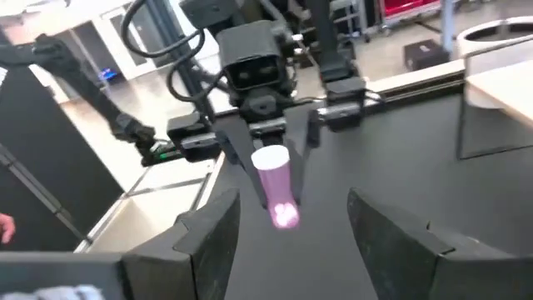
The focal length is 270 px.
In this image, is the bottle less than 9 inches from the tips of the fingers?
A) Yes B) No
A) Yes
